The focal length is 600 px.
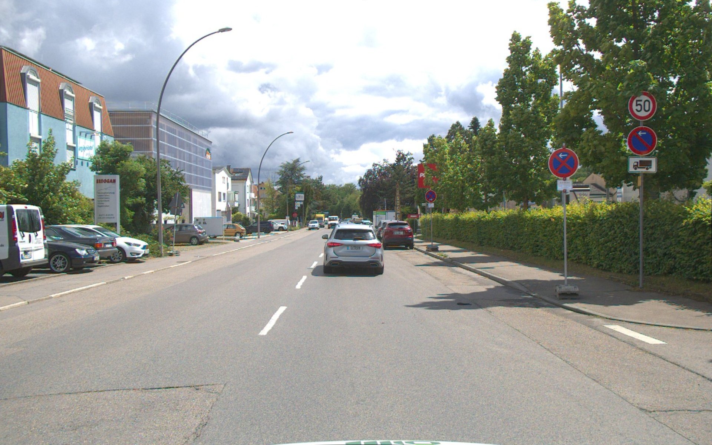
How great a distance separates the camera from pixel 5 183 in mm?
24984

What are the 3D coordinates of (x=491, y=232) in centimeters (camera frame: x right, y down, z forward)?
(616, 62, 2841)

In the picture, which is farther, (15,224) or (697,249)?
(15,224)

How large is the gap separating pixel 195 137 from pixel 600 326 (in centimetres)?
7107

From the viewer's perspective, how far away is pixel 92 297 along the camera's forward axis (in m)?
13.6

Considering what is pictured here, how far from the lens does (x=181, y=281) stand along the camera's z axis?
1700 cm

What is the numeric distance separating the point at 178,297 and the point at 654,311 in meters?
9.26

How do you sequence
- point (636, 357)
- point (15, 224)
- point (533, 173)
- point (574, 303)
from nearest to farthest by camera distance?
point (636, 357) → point (574, 303) → point (15, 224) → point (533, 173)

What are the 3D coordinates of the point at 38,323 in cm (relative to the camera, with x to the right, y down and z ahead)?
(-533, 165, 988)

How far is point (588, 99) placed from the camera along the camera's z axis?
536 inches

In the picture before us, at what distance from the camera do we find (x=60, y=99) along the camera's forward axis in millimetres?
39700

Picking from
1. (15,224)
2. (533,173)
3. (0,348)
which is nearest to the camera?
(0,348)

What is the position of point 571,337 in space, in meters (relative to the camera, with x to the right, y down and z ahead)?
(2.87, 1.55, 8.21)

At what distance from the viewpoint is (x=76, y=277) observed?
18130 mm

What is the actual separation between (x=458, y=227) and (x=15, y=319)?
2895 centimetres

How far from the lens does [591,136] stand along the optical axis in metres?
14.6

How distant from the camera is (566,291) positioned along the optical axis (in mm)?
11897

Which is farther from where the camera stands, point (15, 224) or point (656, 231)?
point (15, 224)

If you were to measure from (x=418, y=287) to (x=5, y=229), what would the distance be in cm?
1090

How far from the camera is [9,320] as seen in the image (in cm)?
1052

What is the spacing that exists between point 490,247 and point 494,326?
789 inches

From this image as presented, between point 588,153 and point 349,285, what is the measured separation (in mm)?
6470
